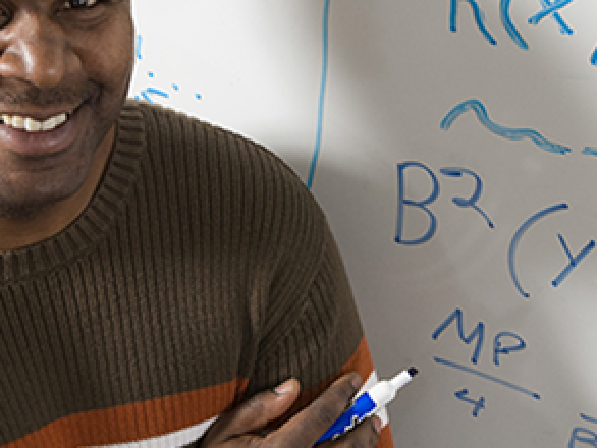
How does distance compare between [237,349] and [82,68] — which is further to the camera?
[237,349]

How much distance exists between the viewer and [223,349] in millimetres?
917

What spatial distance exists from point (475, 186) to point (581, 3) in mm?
186

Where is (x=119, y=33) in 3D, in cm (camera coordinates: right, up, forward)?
(-13, 13, 76)

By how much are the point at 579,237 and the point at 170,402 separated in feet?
1.21

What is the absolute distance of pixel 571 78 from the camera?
0.81 metres

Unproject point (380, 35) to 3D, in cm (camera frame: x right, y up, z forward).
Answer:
(7, 15, 87)

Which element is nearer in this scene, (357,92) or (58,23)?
(58,23)

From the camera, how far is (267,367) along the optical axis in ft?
3.13

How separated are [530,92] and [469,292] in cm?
21

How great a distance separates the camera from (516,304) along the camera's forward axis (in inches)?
37.5

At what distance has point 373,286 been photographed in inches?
40.6

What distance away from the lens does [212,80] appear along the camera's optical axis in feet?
3.23

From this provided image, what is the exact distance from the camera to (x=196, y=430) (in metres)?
0.96

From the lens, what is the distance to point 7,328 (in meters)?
0.85

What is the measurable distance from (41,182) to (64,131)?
4 centimetres

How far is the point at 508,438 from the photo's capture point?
1041 millimetres

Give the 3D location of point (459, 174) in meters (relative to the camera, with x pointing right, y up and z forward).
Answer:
(0.13, 0.04, 0.91)

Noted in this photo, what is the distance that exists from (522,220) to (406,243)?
12cm

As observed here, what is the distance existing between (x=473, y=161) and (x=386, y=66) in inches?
4.2
